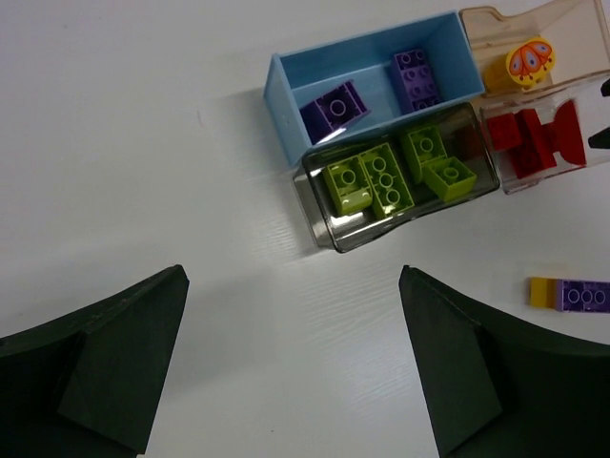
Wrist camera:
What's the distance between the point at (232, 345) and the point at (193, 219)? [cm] 11
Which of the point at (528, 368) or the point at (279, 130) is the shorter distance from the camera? point at (528, 368)
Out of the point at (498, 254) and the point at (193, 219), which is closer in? point at (193, 219)
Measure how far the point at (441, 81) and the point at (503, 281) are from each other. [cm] 21
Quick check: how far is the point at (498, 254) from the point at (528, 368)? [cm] 36
